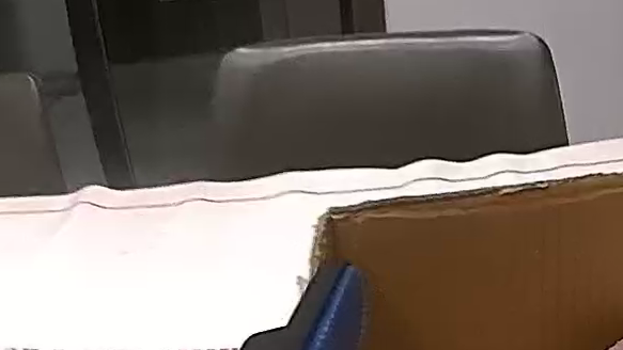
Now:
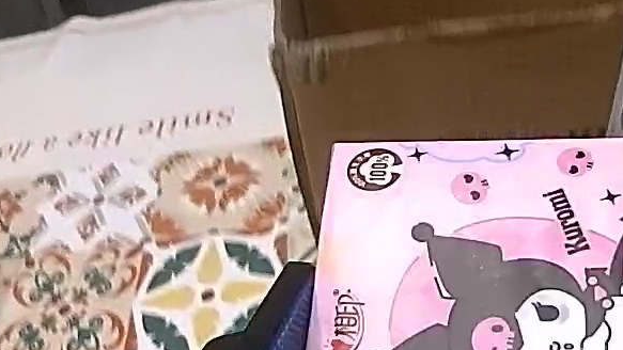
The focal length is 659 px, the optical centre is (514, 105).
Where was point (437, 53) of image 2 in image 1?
out of view
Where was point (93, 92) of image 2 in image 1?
[106, 292]
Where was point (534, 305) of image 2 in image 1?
out of view
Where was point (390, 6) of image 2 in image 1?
[451, 292]
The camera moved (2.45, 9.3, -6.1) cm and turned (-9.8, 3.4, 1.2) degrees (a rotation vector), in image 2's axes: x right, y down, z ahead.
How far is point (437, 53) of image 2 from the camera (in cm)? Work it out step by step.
Match in image 1: out of view, so can't triangulate
Estimated depth ≈ 23.0 cm
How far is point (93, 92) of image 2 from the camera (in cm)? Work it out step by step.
Match in image 1: (106, 292)
Lens distortion: too large to triangulate
Estimated depth ≈ 49.4 cm
